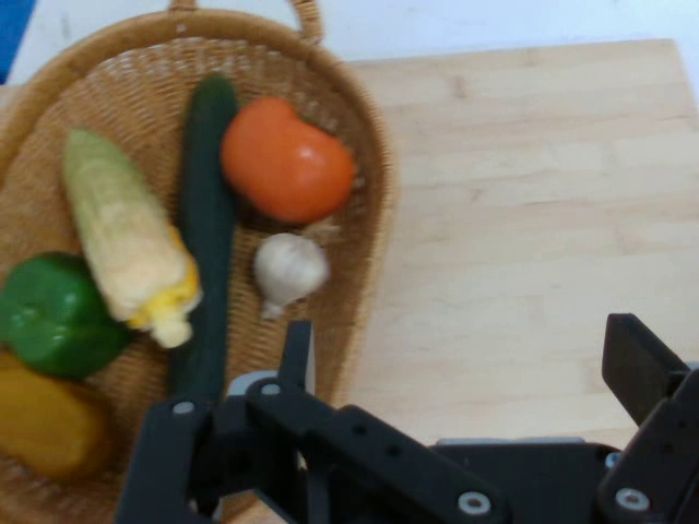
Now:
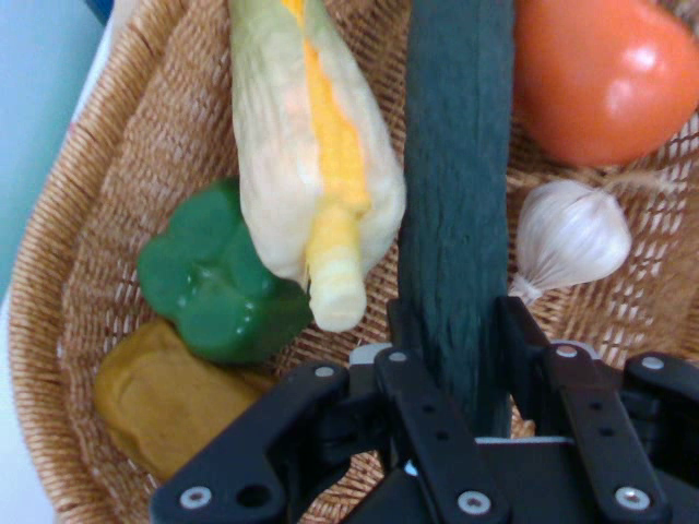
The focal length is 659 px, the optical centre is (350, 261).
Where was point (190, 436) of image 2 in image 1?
[28, 422]
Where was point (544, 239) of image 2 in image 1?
[261, 268]
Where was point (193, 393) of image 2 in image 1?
[29, 394]
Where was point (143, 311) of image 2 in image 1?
out of view
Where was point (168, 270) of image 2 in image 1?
[5, 313]
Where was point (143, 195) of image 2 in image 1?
out of view
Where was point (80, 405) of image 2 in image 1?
out of view
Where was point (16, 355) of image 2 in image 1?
out of view
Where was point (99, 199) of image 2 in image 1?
out of view
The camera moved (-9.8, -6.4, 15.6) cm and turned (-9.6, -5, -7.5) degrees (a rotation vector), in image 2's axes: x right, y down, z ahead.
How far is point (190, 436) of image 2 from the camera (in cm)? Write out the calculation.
Match in image 1: (28, 422)
Lens distortion: small
Without the rotation = (28, 422) rotated by (9.6, 5, 7.5) degrees = (92, 268)
Disparity in y = 268 - 436 = -168 px
Pixels from centre = 268 - 261 = 7 px
Depth = (focal length * move down - pixels from centre * move ahead) / disparity = (659 * (-6.4) - 7 * 15.6) / (-168) = (-4217.6 - 109.2) / (-168) = -4326.8 / (-168) = 25.8 cm
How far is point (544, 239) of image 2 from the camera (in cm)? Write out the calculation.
Match in image 1: (261, 268)
Lens distortion: small
Without the rotation = (261, 268) rotated by (9.6, 5, 7.5) degrees = (325, 149)
Disparity in x = 325 - 544 = -219 px
Pixels from centre = 325 - 350 = -25 px
Depth = (focal length * move right - pixels from centre * move ahead) / disparity = (659 * (-9.8) - (-25) * 15.6) / (-219) = (-6458.2 - (-390)) / (-219) = -6068.2 / (-219) = 27.7 cm
